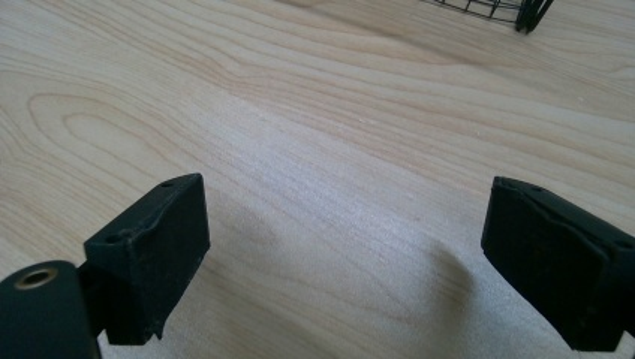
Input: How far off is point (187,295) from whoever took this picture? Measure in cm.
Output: 10.1
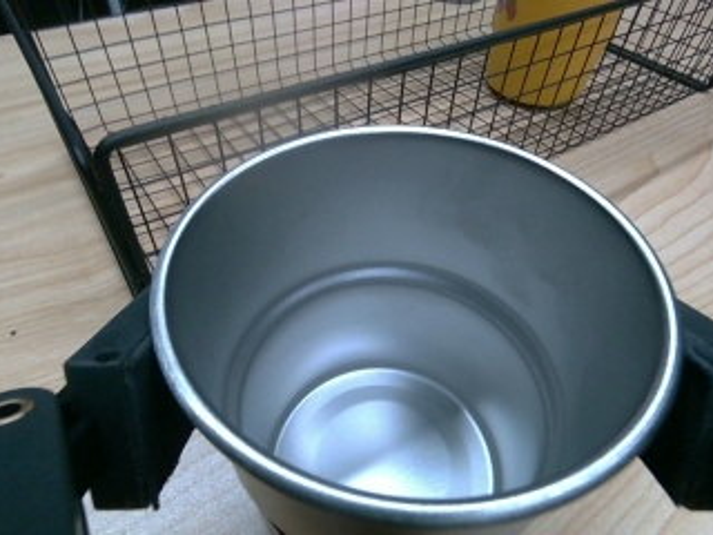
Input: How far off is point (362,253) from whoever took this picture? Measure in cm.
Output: 10.3
